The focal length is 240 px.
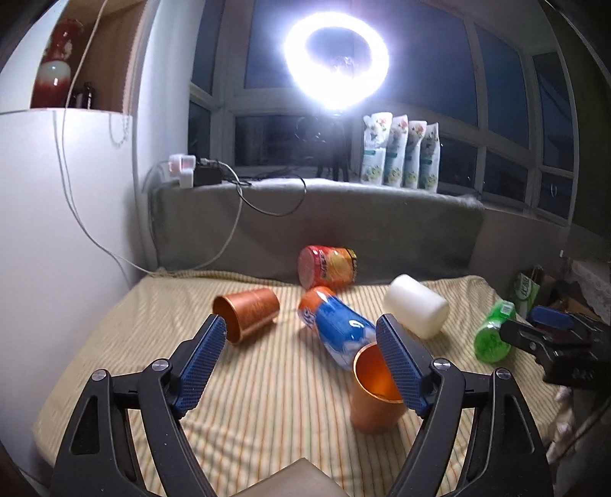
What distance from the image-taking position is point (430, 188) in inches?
24.90

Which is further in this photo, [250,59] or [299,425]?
[250,59]

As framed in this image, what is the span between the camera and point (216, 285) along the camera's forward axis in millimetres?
453

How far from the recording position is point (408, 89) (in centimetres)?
101.3

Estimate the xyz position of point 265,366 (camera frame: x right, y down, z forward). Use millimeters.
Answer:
(-46, 145, 279)

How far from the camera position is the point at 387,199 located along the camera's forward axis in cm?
47.6

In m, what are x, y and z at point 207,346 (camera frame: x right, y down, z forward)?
(-0.041, 0.040, 0.091)

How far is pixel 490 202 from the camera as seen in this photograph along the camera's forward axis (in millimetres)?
1218

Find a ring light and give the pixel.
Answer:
[336, 61]

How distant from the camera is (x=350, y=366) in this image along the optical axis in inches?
9.95

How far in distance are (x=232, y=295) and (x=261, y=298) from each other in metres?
0.043

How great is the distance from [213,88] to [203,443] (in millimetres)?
1345

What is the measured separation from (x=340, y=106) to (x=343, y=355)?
0.556m

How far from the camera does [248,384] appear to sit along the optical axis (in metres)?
0.247

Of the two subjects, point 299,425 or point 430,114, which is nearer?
point 299,425

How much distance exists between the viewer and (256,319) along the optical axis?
1.018 ft

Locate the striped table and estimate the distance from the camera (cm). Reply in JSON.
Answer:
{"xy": [267, 401], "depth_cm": 22.5}

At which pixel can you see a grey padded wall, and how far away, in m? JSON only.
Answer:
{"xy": [344, 226], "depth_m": 0.495}

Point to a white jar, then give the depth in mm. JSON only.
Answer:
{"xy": [416, 311], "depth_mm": 308}

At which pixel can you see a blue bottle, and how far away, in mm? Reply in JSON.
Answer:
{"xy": [338, 329], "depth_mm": 271}

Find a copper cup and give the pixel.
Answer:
(372, 394)

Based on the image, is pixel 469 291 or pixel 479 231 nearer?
pixel 469 291

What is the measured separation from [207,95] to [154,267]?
79.5 centimetres
